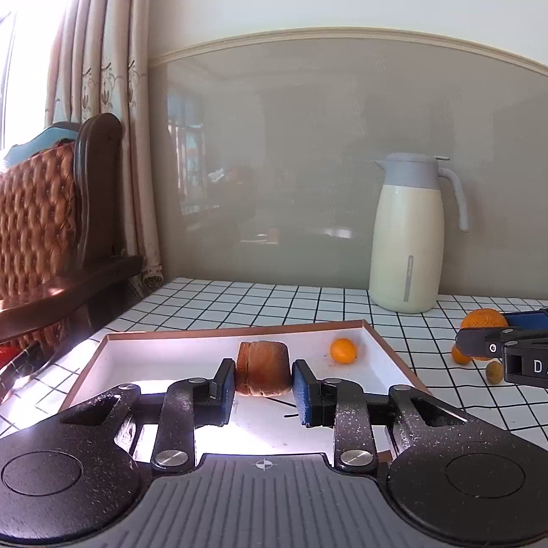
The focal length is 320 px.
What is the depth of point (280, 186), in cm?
64.2
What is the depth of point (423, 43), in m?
0.450
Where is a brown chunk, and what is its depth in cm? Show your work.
Location: (263, 366)
Edge pixels: (263, 340), (263, 396)
Size in the image = 396 − 340 = 56 px
True size ≈ 2.7 cm
Depth = focal length × true size / size in the image = 320 × 2.7 / 56 = 15.4 cm
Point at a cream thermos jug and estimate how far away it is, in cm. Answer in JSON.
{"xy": [406, 263], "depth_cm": 48.5}
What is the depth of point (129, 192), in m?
0.668
